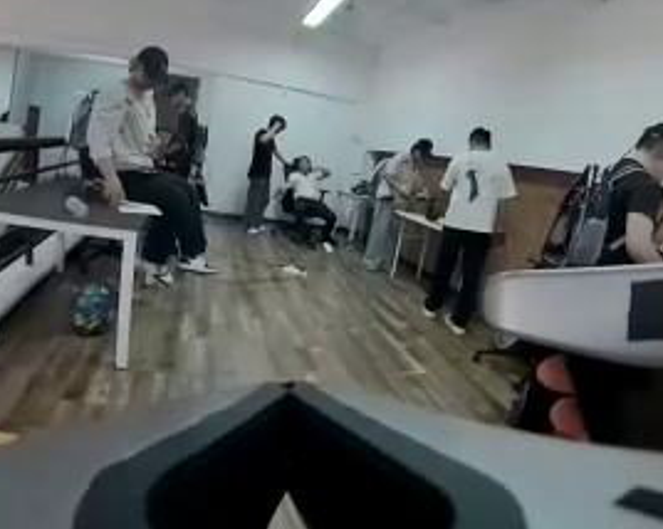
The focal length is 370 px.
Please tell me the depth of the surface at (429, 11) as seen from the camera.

3.85 metres.

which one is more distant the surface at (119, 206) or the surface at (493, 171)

The surface at (493, 171).

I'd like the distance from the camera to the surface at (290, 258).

4.24 metres.

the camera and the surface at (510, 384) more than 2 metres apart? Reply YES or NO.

YES.

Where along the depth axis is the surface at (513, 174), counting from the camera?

3.17 metres.

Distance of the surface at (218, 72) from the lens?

4.71 metres.

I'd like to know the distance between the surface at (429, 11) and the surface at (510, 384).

4.09 metres.

